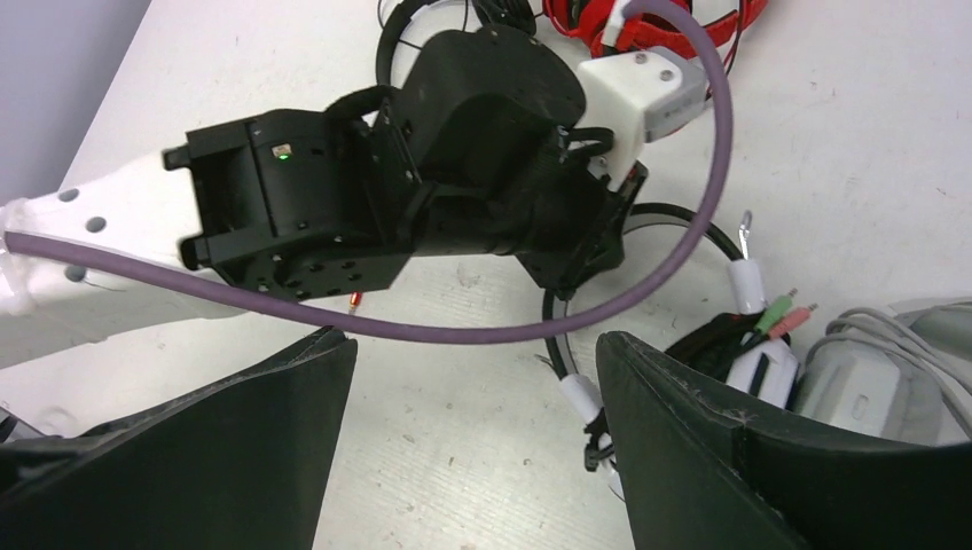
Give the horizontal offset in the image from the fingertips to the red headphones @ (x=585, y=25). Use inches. right: 3.5
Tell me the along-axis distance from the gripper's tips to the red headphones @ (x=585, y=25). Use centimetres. 33.4
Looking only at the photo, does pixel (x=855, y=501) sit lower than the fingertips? yes
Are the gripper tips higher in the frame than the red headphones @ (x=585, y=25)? no
